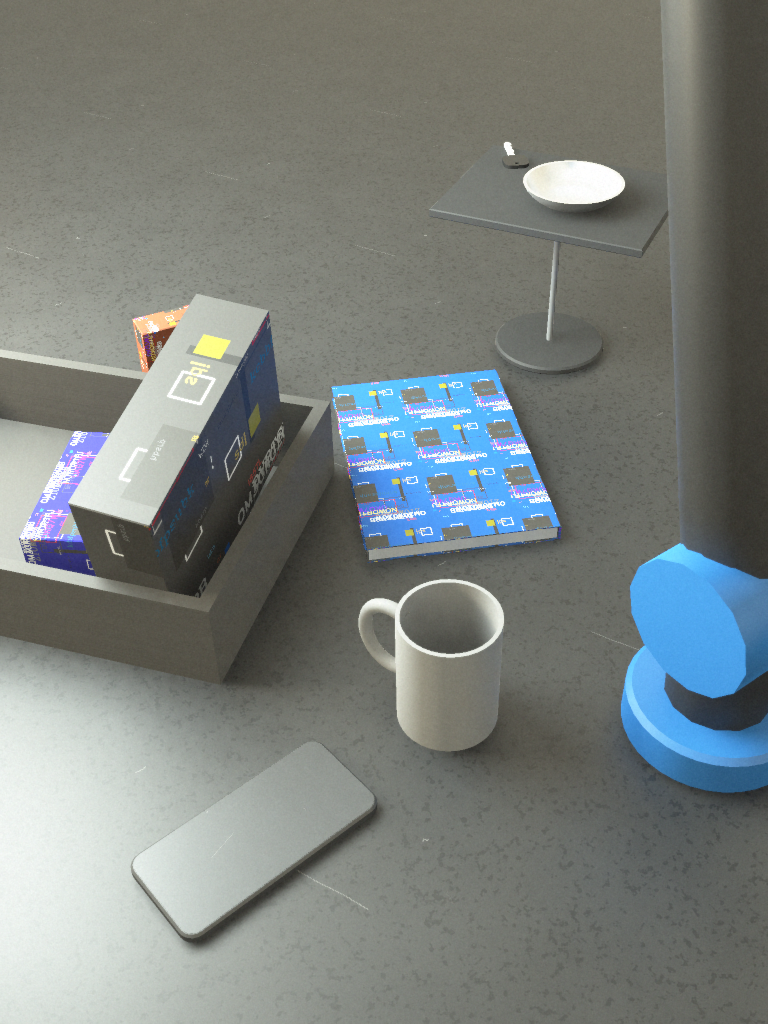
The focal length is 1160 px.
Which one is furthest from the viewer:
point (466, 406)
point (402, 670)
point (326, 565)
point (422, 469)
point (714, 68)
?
point (466, 406)

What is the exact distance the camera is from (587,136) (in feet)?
5.195

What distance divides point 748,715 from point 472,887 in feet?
0.690

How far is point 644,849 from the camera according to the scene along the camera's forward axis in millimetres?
734

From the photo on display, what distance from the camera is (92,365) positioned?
1.037m

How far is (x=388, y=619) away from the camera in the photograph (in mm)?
893

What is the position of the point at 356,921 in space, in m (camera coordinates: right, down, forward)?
(-0.017, 0.247, 0.701)

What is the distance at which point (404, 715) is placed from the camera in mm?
798

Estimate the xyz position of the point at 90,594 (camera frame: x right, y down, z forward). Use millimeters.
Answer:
(-208, 58, 823)

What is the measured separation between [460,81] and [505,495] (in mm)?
996

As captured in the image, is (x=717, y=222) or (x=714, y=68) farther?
(x=717, y=222)

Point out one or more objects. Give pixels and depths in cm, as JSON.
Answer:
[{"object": "book", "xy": [440, 467], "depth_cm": 101.2}, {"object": "bowl", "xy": [573, 185], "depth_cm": 107.9}]

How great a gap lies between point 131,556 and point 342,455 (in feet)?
1.001

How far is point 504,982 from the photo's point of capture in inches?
26.35

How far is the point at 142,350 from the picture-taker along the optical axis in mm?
1059

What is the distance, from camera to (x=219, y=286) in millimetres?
1291

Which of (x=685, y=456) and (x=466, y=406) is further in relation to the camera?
(x=466, y=406)

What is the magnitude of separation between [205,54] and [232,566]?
129.9 cm
